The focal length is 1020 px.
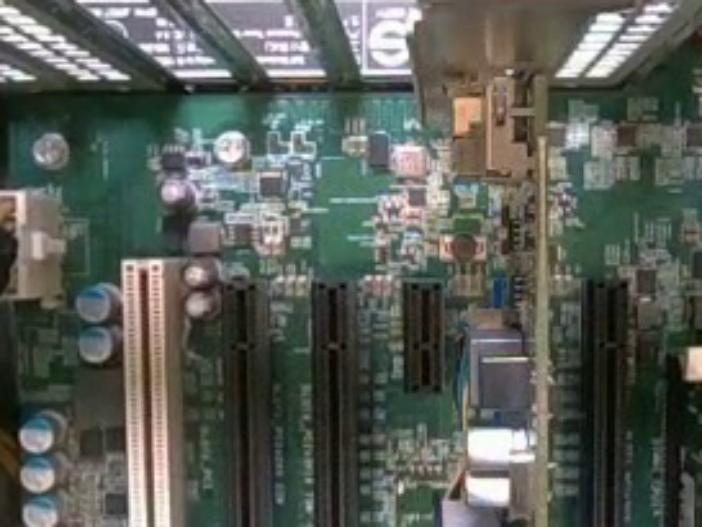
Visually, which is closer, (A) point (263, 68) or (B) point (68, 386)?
(A) point (263, 68)

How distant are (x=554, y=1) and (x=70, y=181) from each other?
0.141m

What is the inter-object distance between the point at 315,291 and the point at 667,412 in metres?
0.084

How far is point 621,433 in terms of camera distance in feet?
0.737

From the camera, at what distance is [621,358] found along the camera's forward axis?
0.730 feet

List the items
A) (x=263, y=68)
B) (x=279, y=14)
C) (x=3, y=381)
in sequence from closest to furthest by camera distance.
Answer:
1. (x=279, y=14)
2. (x=263, y=68)
3. (x=3, y=381)

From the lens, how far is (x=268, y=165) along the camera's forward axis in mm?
233

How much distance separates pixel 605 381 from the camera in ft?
0.731

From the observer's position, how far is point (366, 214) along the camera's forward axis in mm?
232

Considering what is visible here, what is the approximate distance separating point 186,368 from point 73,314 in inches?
1.12

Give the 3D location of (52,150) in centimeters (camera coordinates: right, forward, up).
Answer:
(-6.7, 23.7, 2.5)

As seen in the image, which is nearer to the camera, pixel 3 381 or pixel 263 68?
pixel 263 68

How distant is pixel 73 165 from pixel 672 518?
0.159m

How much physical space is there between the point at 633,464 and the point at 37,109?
15.8cm

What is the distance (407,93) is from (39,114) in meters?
0.083

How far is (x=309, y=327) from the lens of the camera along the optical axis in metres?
0.231

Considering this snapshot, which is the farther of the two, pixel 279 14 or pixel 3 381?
pixel 3 381

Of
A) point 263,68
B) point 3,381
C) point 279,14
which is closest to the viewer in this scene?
point 279,14

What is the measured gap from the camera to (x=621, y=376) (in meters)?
0.223

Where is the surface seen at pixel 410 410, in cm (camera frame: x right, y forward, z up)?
(1.4, 23.1, -3.4)

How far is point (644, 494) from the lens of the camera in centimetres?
22.7

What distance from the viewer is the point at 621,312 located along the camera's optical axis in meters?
0.220

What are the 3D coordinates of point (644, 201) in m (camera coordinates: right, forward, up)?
(0.066, 0.227, 0.014)
